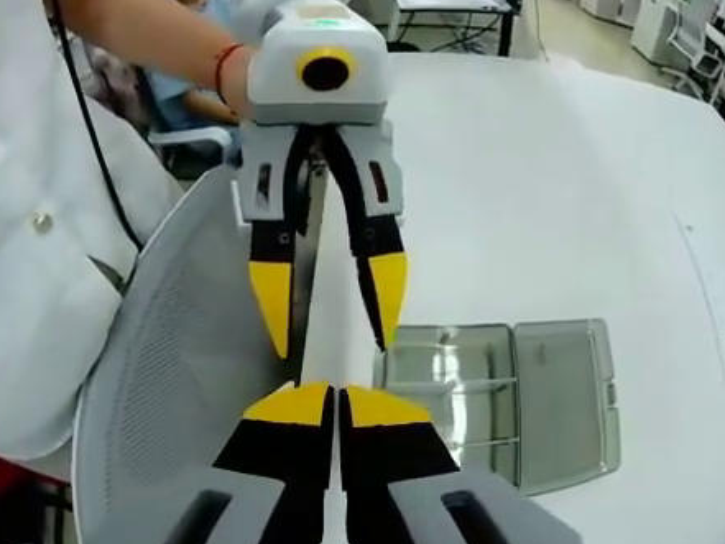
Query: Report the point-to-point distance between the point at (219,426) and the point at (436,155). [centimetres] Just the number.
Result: 43.0
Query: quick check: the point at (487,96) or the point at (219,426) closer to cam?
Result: point at (219,426)
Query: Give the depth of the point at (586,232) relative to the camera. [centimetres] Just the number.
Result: 38.6
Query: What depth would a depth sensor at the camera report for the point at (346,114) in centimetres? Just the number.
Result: 17.3
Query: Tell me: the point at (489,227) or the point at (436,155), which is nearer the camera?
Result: point at (489,227)
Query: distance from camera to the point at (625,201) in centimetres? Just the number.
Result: 40.6
